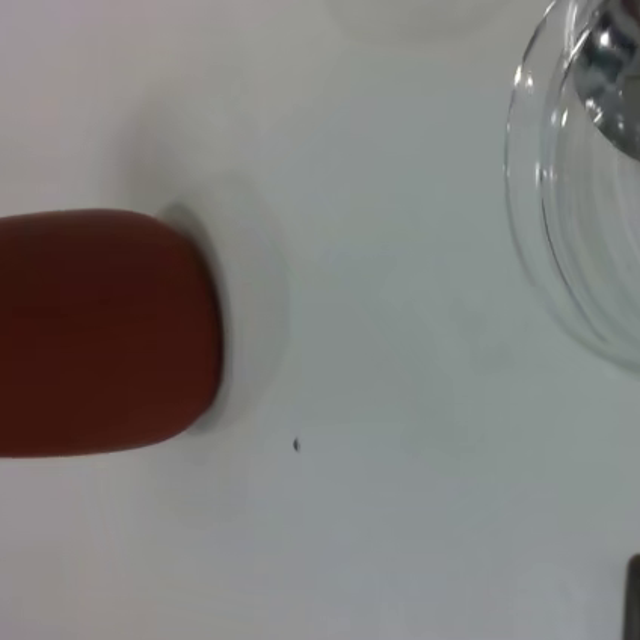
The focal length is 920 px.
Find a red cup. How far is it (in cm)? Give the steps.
Position in the image: (92, 317)
Edges: (92, 212), (92, 452)
Size in the image = 452 - 212 = 240 px
Actual size: about 8.9 cm
Depth = focal length * actual size / size in the image = 920 * 8.9 / 240 = 34.1 cm
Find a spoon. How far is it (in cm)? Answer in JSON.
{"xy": [630, 68], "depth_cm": 18.6}
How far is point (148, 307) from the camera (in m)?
0.328
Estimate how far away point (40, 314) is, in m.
0.304
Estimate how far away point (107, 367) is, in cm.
31.9
